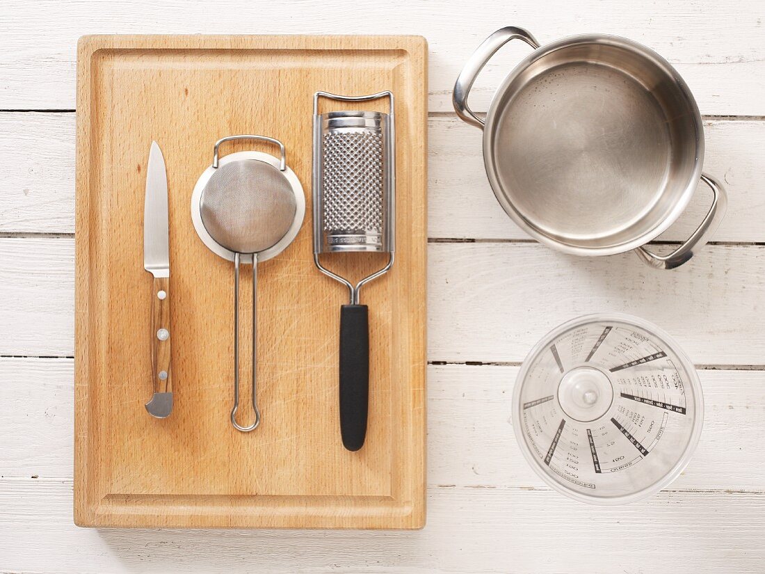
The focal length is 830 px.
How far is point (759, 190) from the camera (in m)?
0.676
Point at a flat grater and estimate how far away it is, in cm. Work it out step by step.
Pixel: (352, 229)
Opposite edges: (352, 450), (356, 98)
Span in pixels = √((356 - 352)² + (450 - 98)²) = 352 px
Physical span ≈ 26.5 cm
Distance = focal length × physical span / span in pixels = 830 × 26.5 / 352 = 62.5 cm
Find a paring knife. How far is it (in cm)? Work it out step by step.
Pixel: (160, 280)
Opposite edges: (155, 142), (162, 417)
Span in pixels = √((162 - 155)² + (417 - 142)²) = 275 px
Physical span ≈ 21.5 cm
Distance = focal length × physical span / span in pixels = 830 × 21.5 / 275 = 64.9 cm
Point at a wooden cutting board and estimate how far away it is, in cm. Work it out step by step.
Pixel: (200, 292)
Opposite edges: (223, 36), (254, 526)
Span in pixels = √((254 - 223)² + (526 - 36)²) = 491 px
Physical span ≈ 38.7 cm
Distance = focal length × physical span / span in pixels = 830 × 38.7 / 491 = 65.4 cm
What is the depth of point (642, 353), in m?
0.622
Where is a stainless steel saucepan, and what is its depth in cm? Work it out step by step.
Pixel: (594, 144)
Opposite edges: (476, 52), (709, 238)
Span in pixels = √((709 - 476)² + (238 - 52)²) = 298 px
Physical span ≈ 23.0 cm
Distance = focal length × physical span / span in pixels = 830 × 23.0 / 298 = 64.1 cm
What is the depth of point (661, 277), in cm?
67.6
